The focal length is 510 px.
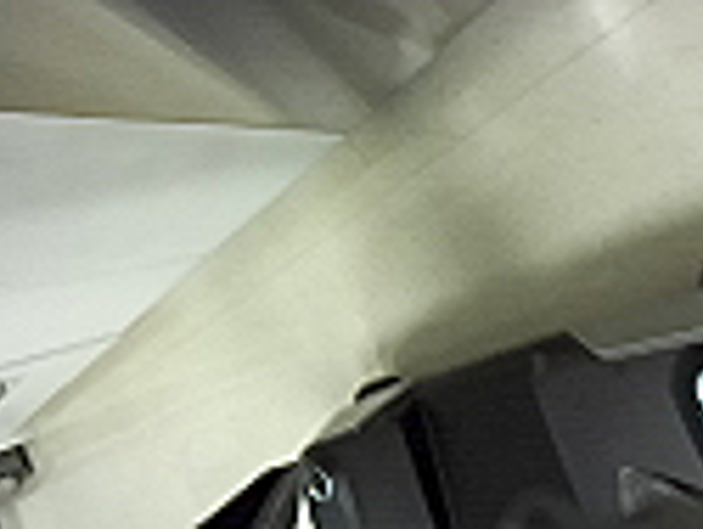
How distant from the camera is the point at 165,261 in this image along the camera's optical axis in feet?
3.264

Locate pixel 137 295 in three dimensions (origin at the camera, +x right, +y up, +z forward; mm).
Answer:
(-437, -64, 1093)

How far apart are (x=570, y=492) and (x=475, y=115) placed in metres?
0.543

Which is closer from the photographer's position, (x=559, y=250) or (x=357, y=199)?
(x=559, y=250)

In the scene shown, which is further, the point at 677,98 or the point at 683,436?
the point at 677,98

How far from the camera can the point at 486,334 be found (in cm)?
81.9

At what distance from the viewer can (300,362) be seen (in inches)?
45.07

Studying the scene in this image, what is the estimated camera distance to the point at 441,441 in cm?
65.9

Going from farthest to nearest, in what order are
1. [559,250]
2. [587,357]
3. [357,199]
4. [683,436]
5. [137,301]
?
[137,301] > [357,199] > [559,250] > [587,357] > [683,436]

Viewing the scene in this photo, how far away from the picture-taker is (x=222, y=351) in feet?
4.340

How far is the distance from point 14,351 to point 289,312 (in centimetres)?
55.2

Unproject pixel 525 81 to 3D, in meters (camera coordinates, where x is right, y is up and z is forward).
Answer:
(0.254, 0.267, 0.719)

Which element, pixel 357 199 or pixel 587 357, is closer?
pixel 587 357

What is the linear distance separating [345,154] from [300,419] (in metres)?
0.602

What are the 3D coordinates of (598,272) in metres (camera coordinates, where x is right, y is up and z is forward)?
(0.352, -0.012, 0.694)

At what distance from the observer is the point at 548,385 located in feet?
1.663

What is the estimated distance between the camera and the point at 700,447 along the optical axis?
0.413 meters

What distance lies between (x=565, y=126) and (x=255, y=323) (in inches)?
31.97

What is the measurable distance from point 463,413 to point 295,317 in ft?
1.827

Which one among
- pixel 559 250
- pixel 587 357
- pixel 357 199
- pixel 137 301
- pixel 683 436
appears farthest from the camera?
pixel 137 301

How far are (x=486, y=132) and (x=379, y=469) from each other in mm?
514

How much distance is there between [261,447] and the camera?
4.195 feet

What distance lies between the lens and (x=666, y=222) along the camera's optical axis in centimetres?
63.4
